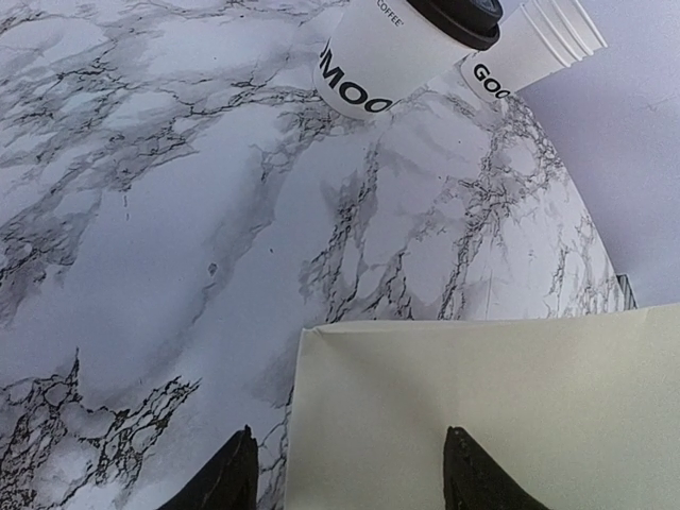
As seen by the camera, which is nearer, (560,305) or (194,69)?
(194,69)

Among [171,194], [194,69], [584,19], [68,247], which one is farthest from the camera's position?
[584,19]

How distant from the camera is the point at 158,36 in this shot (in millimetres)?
180

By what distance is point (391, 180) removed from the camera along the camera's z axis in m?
0.251

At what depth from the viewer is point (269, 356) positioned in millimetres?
172

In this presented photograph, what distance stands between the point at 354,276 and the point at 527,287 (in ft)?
0.650

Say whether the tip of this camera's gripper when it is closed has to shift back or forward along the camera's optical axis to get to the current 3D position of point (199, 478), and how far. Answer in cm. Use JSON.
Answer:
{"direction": "back", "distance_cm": 2.7}

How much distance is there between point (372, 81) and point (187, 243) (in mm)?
147

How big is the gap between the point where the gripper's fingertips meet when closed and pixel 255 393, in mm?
84

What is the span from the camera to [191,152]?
17.7 cm

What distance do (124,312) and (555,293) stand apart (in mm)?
387

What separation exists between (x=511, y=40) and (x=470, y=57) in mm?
59

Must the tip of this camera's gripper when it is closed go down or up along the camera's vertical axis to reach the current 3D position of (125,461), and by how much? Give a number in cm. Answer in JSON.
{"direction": "down", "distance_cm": 3.5}

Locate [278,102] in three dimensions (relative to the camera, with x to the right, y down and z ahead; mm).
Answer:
(-44, -104, 216)

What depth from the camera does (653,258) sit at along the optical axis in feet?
1.662

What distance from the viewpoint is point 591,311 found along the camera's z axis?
398mm

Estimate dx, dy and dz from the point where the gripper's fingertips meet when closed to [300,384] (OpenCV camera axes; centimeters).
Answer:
(-2.5, 0.9, 8.1)

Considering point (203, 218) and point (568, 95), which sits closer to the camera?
point (203, 218)

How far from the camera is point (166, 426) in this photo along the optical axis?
0.446ft

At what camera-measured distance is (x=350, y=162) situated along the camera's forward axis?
23.4 centimetres

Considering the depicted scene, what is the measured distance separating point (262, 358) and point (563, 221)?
0.416 m

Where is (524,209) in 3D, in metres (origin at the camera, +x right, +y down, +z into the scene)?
(0.191, -0.056, 0.351)

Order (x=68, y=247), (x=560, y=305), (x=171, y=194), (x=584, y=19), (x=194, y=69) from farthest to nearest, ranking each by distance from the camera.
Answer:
1. (x=560, y=305)
2. (x=584, y=19)
3. (x=194, y=69)
4. (x=171, y=194)
5. (x=68, y=247)

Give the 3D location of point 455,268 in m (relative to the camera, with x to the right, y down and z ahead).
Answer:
(0.082, 0.005, 0.262)

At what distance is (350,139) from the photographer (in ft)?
0.788

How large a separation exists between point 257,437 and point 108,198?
5.41 inches

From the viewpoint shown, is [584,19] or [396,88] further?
[584,19]
